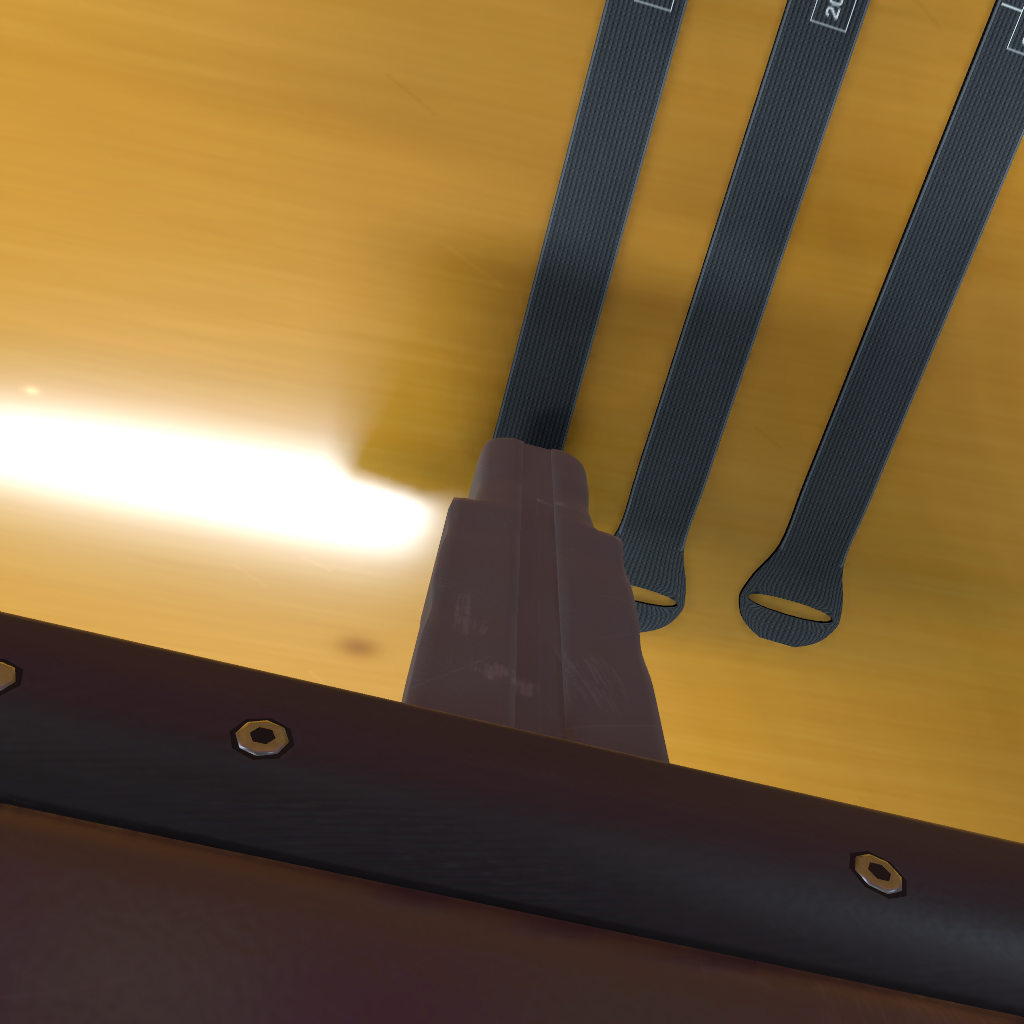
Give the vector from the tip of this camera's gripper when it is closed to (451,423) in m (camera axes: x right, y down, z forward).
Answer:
(-0.016, -0.017, 0.013)

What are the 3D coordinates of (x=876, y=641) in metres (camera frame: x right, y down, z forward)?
(0.089, 0.032, 0.213)

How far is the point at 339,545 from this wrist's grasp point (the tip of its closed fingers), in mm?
48

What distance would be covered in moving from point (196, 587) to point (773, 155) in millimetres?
161

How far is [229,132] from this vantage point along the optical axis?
0.600ft

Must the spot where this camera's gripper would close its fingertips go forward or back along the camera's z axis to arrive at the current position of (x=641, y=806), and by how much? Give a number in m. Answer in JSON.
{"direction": "back", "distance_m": 0.115}

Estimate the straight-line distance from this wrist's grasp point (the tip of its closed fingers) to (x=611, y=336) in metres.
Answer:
0.042

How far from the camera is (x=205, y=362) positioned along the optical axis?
0.637 feet

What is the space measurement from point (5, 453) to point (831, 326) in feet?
0.616

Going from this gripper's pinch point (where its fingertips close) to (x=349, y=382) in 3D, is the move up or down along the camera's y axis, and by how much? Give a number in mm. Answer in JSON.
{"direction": "up", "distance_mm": 26}

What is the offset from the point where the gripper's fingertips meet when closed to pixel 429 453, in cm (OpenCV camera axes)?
(-2.1, -1.0, 1.4)

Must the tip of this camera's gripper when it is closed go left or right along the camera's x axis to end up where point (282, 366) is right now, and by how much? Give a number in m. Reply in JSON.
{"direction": "left", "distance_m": 0.053}

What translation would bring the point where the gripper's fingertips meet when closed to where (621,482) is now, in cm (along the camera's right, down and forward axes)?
(2.3, -0.4, 1.7)

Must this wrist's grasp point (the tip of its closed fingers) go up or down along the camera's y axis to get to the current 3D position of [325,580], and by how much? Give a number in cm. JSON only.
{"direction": "down", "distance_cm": 1.9}

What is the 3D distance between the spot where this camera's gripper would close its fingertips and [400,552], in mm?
37

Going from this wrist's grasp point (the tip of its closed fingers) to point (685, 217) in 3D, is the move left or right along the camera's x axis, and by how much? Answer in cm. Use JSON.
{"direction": "right", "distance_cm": 3.5}

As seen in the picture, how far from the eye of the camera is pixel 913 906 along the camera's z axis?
0.225ft

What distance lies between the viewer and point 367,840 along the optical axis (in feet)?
0.199

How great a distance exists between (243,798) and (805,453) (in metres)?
0.168

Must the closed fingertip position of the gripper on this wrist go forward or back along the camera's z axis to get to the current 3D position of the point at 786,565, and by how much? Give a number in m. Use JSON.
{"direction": "forward", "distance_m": 0.021}
